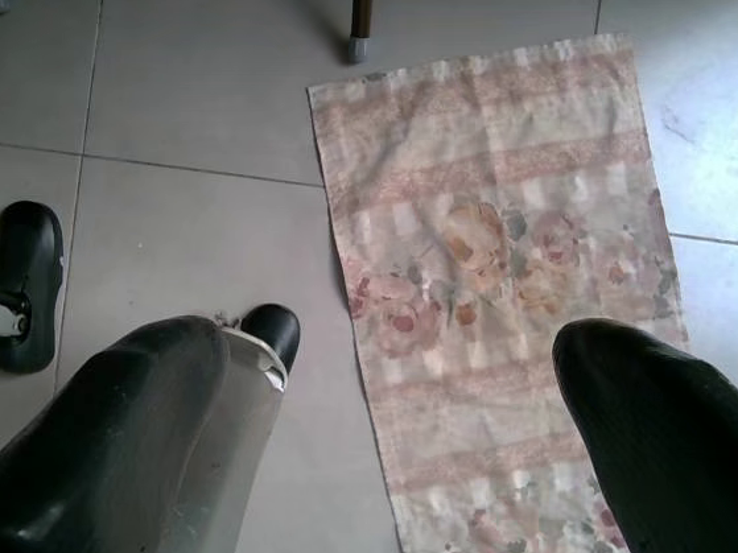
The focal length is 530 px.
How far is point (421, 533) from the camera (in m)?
0.640
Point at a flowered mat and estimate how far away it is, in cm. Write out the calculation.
Pixel: (507, 288)
Edge pixels: (355, 346), (677, 281)
Span in pixels = sqrt((677 - 355)^2 + (346 - 281)^2) = 328 px
Physical span: about 40.2 cm
Distance from the camera = focal length * physical span / span in pixels = 530 * 40.2 / 328 = 65.0 cm
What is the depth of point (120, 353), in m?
0.075
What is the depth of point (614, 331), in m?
0.087
